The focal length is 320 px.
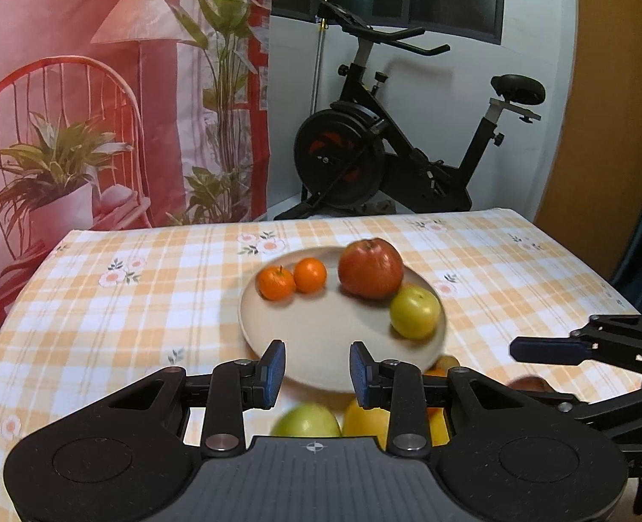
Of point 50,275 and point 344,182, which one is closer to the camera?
point 50,275

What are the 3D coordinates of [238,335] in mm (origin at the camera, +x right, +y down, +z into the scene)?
(-77, 69, 285)

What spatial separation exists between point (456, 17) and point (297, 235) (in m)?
1.475

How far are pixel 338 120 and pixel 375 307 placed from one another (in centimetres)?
116.1

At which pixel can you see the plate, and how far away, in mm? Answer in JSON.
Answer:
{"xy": [305, 347], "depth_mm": 275}

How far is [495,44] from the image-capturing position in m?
0.982

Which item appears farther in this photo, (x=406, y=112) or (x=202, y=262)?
(x=406, y=112)

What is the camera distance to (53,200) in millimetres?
398

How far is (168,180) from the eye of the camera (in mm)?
677

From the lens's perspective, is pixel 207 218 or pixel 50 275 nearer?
pixel 50 275

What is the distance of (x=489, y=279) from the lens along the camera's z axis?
0.383 metres

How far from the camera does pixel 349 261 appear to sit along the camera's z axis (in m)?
0.312

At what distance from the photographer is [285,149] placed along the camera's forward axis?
155.1cm

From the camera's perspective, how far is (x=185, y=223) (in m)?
0.774

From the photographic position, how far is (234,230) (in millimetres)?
453

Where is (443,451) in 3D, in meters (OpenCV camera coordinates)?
(0.025, 0.038, 0.052)

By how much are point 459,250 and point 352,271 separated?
0.713ft

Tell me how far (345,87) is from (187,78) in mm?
801
